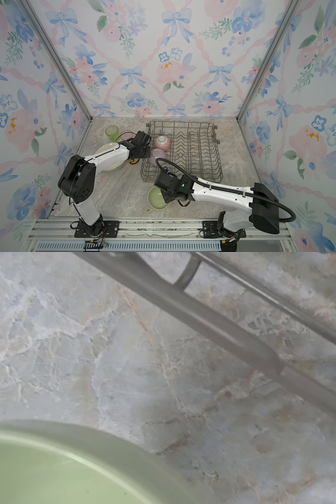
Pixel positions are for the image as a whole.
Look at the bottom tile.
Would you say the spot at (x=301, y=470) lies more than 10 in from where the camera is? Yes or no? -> no
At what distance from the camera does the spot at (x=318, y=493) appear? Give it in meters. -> around 0.164 m
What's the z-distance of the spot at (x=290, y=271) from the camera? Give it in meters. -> around 0.170 m
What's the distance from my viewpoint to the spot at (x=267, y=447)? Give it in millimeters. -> around 173 mm
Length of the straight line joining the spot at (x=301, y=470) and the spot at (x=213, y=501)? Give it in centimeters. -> around 4.9 cm
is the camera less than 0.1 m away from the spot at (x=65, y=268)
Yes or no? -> no
